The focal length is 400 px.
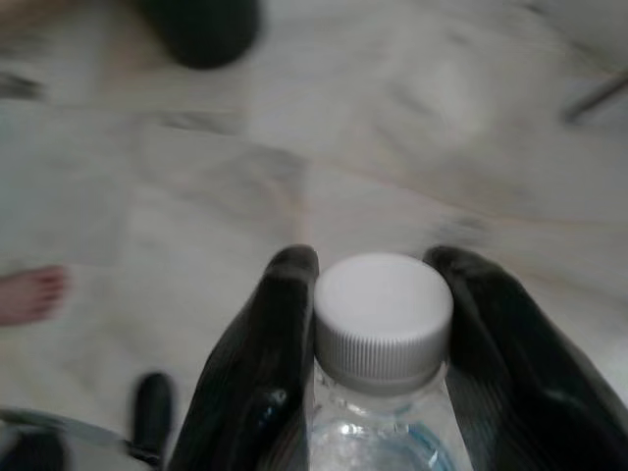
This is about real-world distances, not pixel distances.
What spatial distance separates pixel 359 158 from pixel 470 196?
0.805 feet

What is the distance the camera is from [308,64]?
859 millimetres

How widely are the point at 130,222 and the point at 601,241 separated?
99.6 cm

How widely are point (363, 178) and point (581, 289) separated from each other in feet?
1.695

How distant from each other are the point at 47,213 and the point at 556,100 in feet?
3.650

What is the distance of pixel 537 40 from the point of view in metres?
0.867

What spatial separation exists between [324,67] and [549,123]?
19.74 inches

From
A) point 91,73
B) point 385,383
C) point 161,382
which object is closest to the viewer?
point 385,383

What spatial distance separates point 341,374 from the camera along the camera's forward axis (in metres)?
0.072

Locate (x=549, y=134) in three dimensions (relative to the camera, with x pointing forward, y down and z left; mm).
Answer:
(850, -208, -508)

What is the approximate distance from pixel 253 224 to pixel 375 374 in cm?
76.0

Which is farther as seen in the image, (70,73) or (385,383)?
(70,73)

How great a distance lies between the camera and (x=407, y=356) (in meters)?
0.070

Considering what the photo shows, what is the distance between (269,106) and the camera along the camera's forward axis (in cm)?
84.9

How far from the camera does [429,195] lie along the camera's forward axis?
2.701 ft

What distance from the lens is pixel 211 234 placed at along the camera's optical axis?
0.820 m

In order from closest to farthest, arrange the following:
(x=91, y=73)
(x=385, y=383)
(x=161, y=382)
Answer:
(x=385, y=383), (x=161, y=382), (x=91, y=73)

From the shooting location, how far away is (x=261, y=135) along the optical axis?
2.755 feet

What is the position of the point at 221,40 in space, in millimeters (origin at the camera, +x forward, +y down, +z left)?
(790, -381, 183)

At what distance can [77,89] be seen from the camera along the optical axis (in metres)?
0.868

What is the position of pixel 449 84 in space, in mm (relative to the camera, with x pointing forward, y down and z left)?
(850, -315, -294)

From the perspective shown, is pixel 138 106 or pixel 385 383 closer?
pixel 385 383

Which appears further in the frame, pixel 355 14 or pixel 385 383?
pixel 355 14
